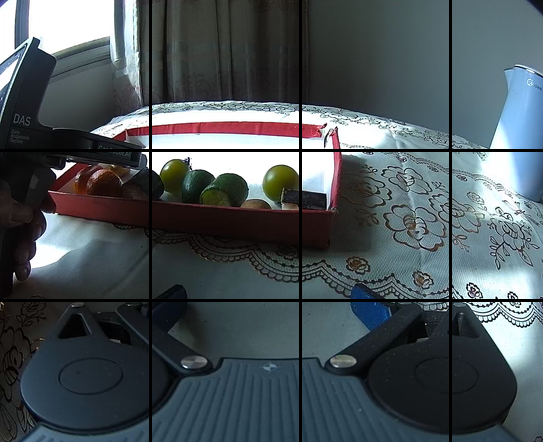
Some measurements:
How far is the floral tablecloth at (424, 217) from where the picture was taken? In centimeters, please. It's roughly 21.7 centimeters from the lens.
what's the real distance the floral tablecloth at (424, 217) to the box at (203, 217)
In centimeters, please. That's roughly 20.4 centimeters.
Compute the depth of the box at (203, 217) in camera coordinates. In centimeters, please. That's 18.2 centimeters.
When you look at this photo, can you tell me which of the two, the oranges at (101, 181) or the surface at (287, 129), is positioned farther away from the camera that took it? It would be the surface at (287, 129).
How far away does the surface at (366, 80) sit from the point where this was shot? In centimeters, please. Depth: 95.9 centimeters.
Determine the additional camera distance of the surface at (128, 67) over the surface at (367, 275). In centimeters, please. My estimate is 44.9 centimeters.
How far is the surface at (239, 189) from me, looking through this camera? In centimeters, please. It's roughly 20.6 centimeters from the lens.
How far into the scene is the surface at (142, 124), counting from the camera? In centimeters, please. Somewhere near 48.3 centimeters.
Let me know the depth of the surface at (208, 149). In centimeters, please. The surface at (208, 149) sits about 32.7 centimeters away.
